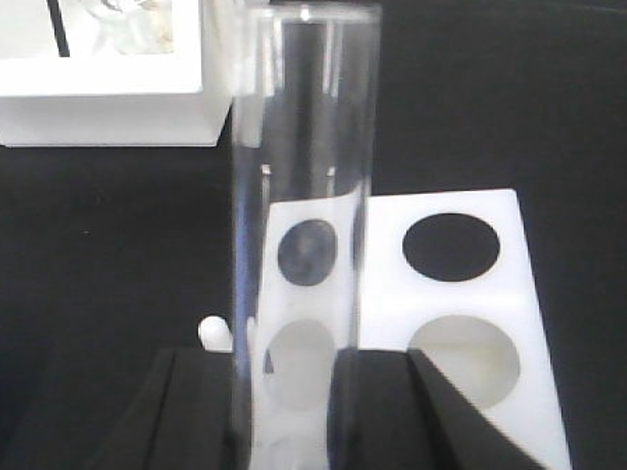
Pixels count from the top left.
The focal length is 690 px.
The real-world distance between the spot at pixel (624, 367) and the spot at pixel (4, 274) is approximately 249 millimetres.
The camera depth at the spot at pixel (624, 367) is 238 millimetres.
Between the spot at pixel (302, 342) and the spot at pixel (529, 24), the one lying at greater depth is the spot at pixel (529, 24).
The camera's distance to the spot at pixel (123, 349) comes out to 269 millimetres.
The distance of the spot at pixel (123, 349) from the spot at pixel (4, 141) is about 161 millimetres.
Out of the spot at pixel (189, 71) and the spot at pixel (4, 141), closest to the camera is the spot at pixel (189, 71).
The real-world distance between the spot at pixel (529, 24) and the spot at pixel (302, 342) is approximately 318 millimetres.
